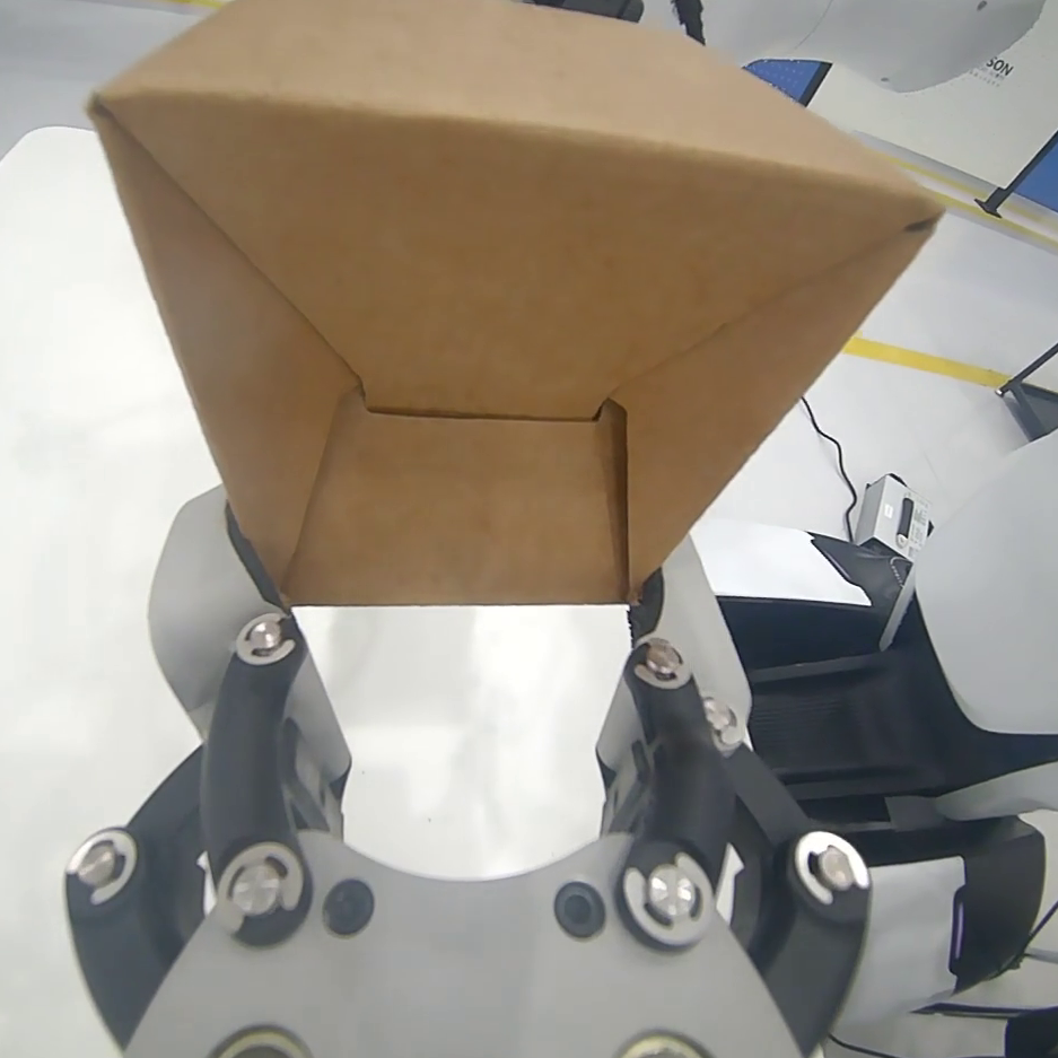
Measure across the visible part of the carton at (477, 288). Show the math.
True size ≈ 9.4 cm
Edge pixels: (177, 38), (719, 490)
Size in the image = √((719 - 177)² + (490 - 38)²) = 706 px
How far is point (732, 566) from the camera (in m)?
0.721
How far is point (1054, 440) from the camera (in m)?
0.320
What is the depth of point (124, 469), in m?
0.322
